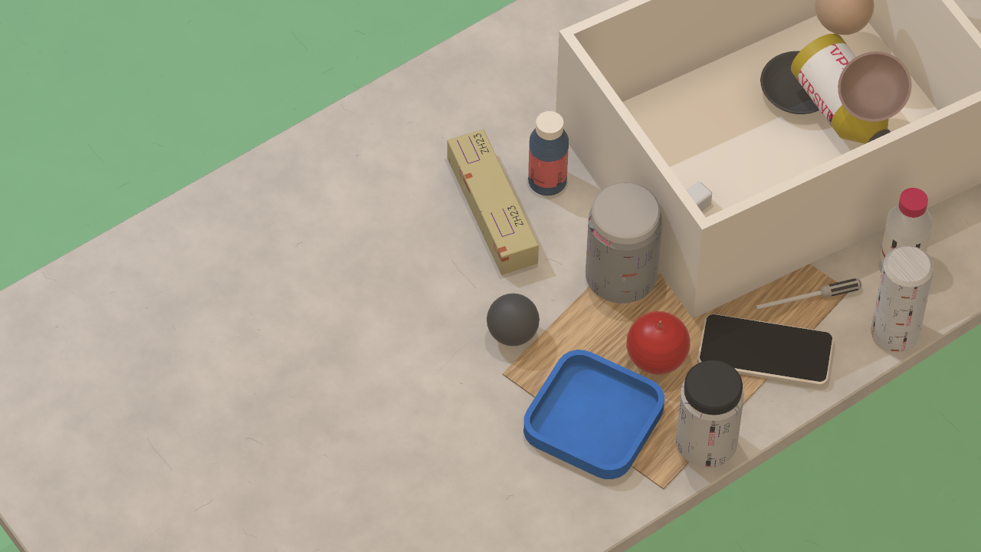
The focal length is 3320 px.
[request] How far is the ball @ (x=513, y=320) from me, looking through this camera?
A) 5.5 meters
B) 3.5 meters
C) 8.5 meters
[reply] B)
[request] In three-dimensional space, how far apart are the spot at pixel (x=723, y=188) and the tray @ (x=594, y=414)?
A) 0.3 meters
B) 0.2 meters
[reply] A)
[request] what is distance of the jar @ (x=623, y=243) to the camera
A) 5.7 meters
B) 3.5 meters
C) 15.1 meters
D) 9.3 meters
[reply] B)
